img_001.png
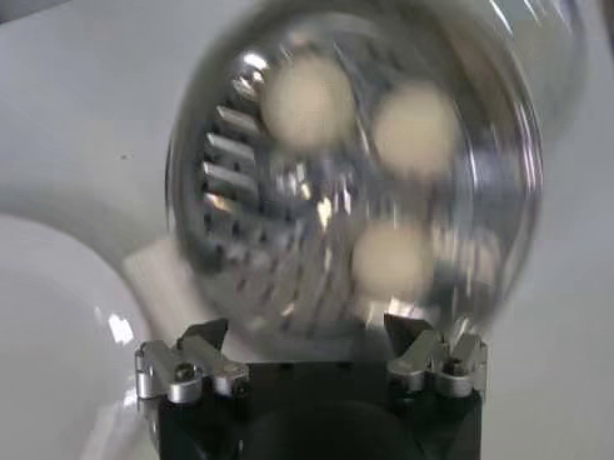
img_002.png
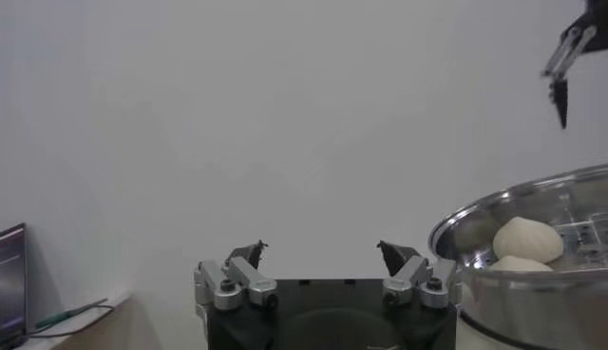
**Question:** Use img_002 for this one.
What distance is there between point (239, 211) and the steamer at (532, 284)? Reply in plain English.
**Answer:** About 546 mm.

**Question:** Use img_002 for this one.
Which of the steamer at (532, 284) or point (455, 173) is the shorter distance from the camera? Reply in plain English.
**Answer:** Looks like the steamer at (532, 284).

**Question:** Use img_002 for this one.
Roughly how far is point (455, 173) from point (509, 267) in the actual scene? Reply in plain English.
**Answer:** Roughly 364 mm.

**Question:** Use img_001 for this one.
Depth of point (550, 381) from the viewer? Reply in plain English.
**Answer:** It's 666 mm away.

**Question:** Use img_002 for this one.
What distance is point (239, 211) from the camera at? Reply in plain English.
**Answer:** That's 685 mm.

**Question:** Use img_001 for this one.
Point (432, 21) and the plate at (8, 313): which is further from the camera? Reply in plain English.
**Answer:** Farther: the plate at (8, 313)

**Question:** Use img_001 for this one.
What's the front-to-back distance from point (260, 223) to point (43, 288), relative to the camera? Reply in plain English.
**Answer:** Something like 72 mm.

